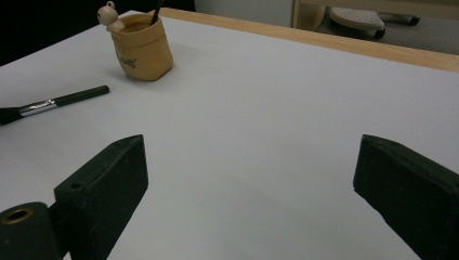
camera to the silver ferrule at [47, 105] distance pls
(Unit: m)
0.331 m
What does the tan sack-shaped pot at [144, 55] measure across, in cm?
7.7 cm
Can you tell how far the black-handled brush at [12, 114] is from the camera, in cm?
32.0 cm
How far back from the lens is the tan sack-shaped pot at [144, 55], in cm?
33.4 cm
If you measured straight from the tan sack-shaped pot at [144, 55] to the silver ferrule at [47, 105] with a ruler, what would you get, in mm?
155 mm
